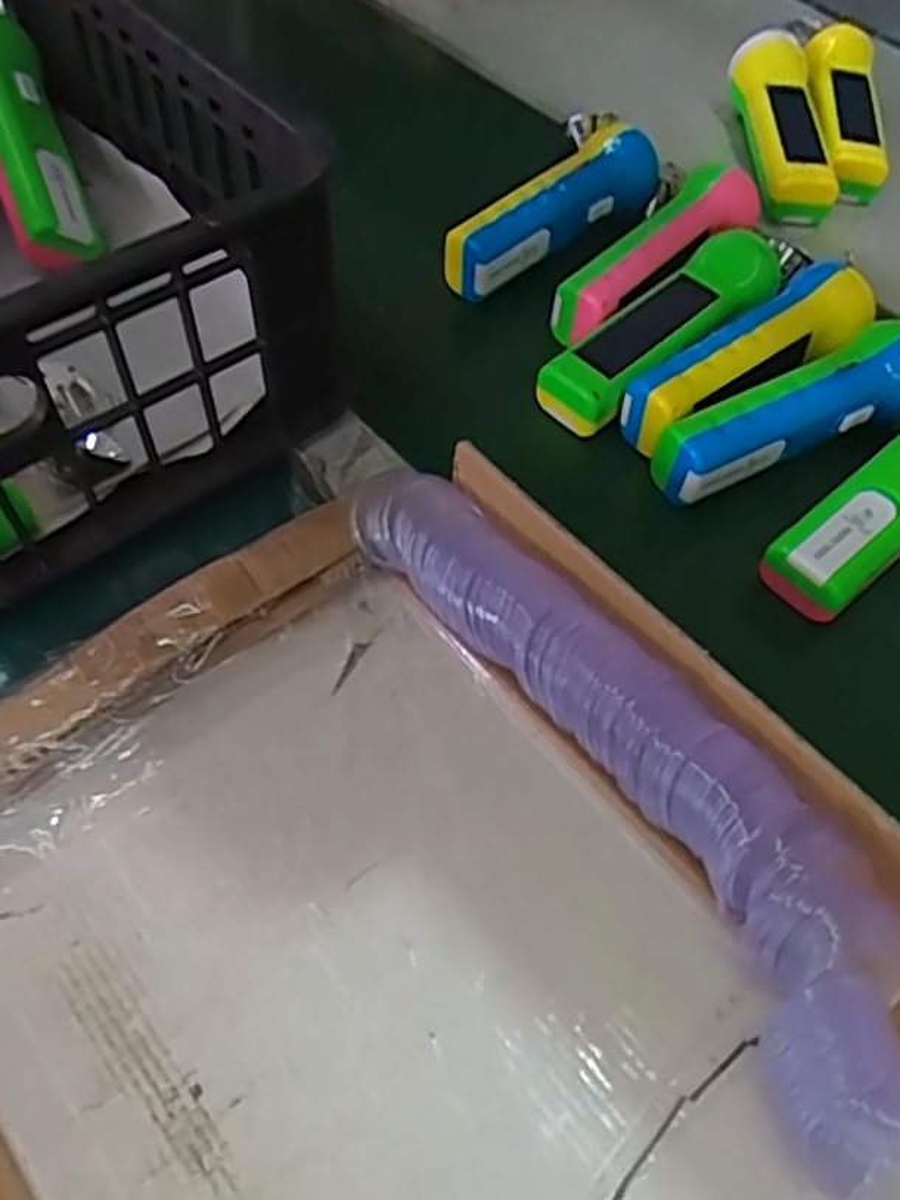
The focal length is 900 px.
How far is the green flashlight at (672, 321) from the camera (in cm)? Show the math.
Edge pixels: (547, 415), (766, 242)
Physical span ≈ 15.6 cm
Span in pixels = √((766 - 547)² + (415 - 242)²) = 279 px
Depth = focal length · physical span / span in pixels = 900 · 15.6 / 279 = 50.3 cm
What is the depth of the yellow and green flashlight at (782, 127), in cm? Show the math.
Edge pixels: (757, 32), (807, 225)
Physical span ≈ 14.0 cm
Span in pixels = √((807 - 757)² + (225 - 32)²) = 199 px
Depth = focal length · physical span / span in pixels = 900 · 14.0 / 199 = 63.3 cm
